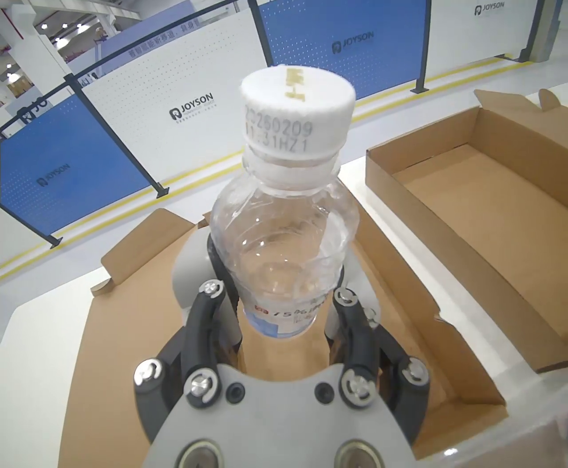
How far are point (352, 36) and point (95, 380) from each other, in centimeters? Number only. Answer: 253.9
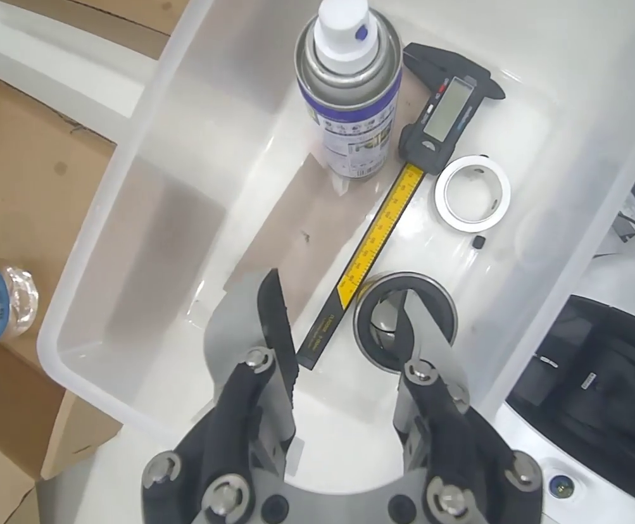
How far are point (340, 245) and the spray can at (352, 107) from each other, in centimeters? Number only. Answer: 10.6
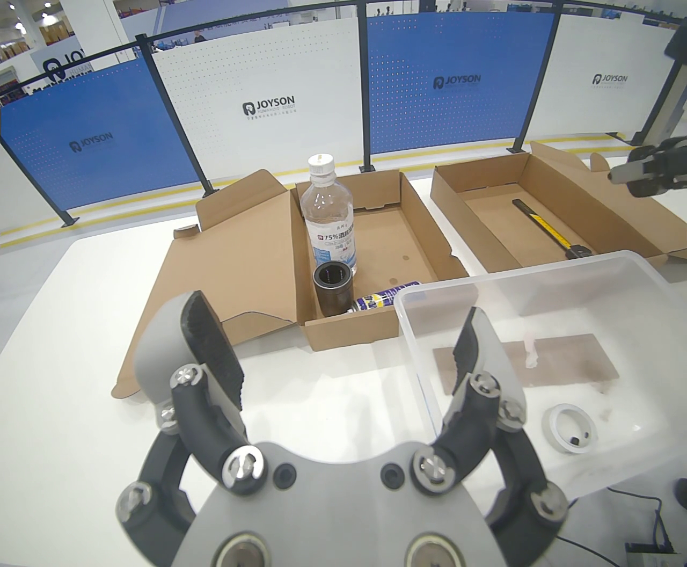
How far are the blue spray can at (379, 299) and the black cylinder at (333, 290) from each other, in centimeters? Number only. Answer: 6.1
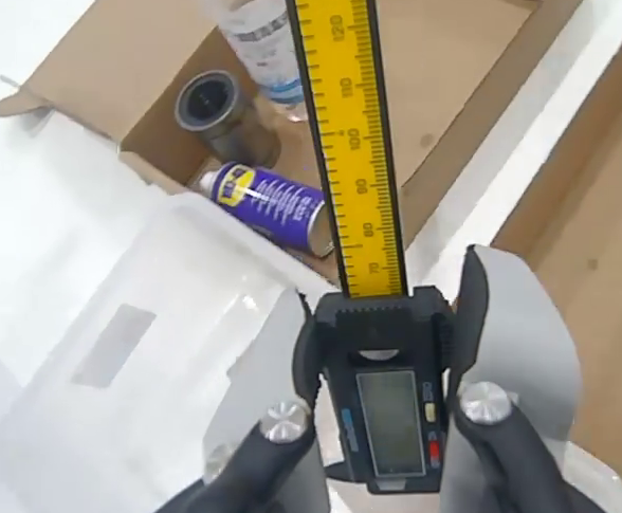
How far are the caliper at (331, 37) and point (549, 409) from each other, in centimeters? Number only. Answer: 8.0
